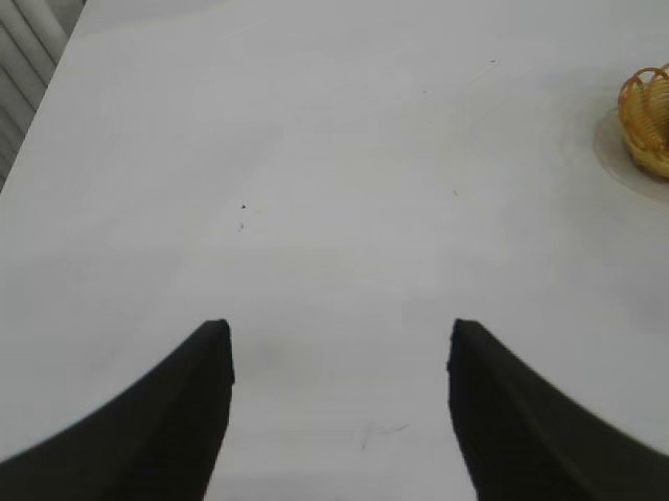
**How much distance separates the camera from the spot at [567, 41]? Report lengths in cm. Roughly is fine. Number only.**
55

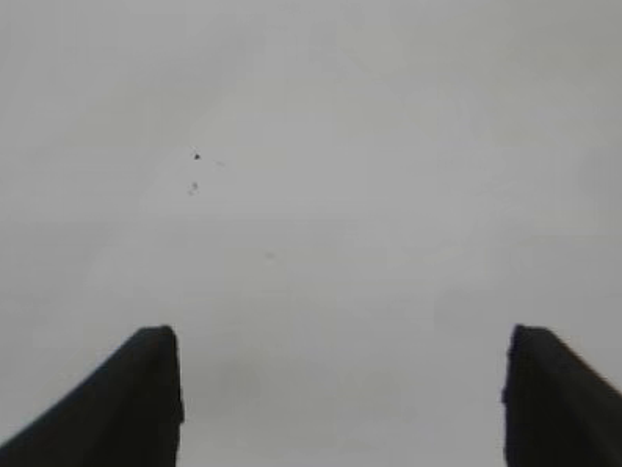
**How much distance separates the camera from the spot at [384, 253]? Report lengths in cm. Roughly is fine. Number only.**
40

